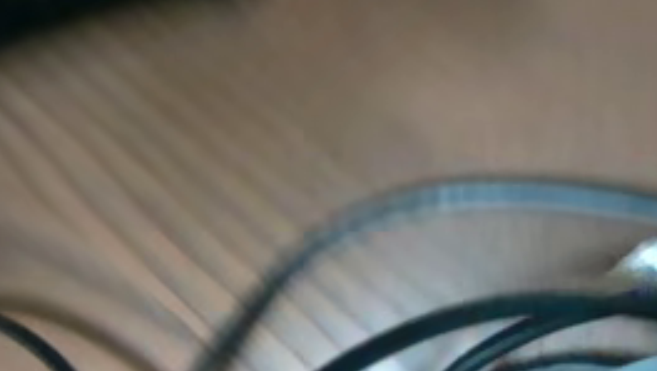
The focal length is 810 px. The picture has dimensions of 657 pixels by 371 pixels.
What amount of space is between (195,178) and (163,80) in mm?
27

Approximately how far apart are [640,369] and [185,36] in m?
0.139

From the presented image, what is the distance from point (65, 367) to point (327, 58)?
4.27 inches

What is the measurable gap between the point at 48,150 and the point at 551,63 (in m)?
0.138

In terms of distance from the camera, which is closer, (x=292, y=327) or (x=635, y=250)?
(x=635, y=250)

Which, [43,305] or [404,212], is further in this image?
[43,305]

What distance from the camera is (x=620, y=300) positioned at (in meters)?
0.162

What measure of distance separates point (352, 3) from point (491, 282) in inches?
2.91

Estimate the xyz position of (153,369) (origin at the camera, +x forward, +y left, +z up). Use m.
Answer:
(0.212, 0.044, -0.048)

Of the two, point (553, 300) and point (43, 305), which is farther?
point (43, 305)

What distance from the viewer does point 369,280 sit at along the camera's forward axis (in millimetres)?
188

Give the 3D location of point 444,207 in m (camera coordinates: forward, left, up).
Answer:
(0.182, -0.027, -0.005)

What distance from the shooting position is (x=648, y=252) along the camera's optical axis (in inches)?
6.33

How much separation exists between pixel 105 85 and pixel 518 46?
11.1 cm

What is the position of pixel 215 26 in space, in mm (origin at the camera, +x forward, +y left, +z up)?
(215, 27, 39)

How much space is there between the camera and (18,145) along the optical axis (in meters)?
0.240

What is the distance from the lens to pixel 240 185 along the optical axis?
8.12 inches

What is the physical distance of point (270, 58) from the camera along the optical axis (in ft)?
0.678

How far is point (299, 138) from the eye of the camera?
0.657 ft

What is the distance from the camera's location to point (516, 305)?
17.2cm

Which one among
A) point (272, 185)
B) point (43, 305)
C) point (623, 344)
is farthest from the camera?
point (43, 305)

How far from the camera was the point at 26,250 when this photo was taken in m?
0.235

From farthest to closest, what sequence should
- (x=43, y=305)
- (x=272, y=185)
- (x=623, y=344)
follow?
(x=43, y=305) → (x=272, y=185) → (x=623, y=344)
